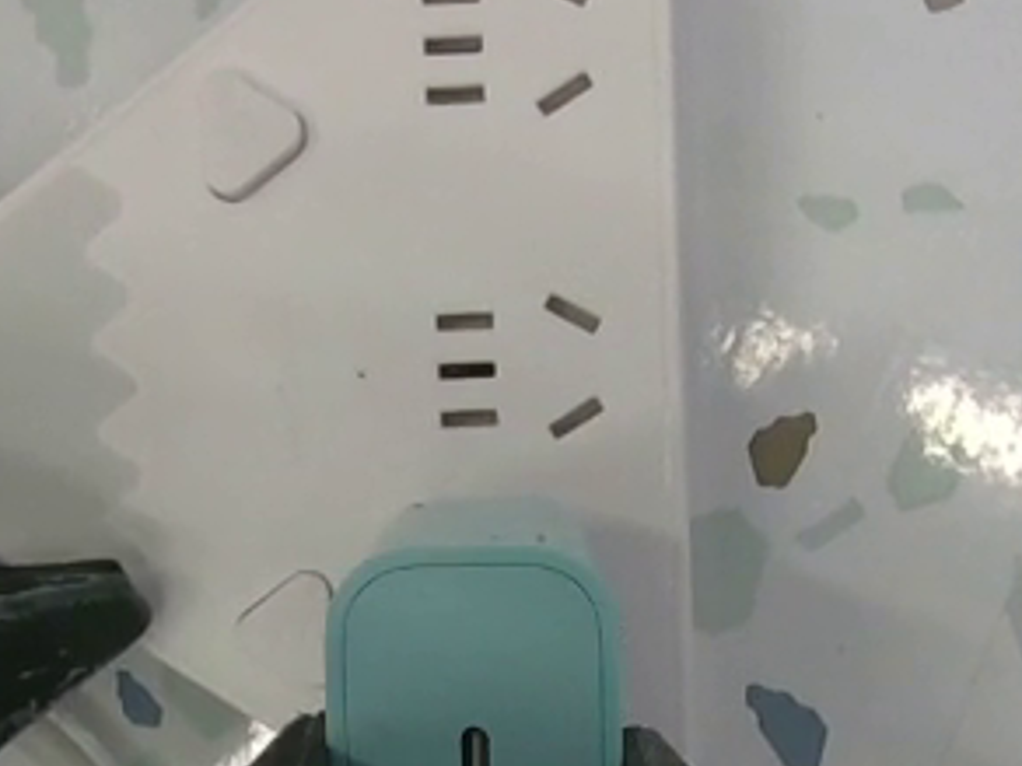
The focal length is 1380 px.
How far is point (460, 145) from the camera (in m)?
0.178
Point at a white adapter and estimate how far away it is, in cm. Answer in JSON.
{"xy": [344, 278], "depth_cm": 18.0}
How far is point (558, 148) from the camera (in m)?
0.178
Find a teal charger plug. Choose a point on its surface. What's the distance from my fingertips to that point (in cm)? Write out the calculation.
Where the fingertips would meet: at (480, 760), depth ≈ 14.9 cm
Teal charger plug: at (477, 634), depth ≈ 12.7 cm
Ahead = object depth - fingertip depth = 12.7 - 14.9 = -2.2 cm
Right of the fingertips ≈ 0.0 cm
Down from the fingertips ≈ -1.4 cm
Straight-line distance = √(ahead² + right² + down²) = √((-2.2)² + 0.0² + (-1.4)²) = 2.6 cm
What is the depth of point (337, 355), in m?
0.181
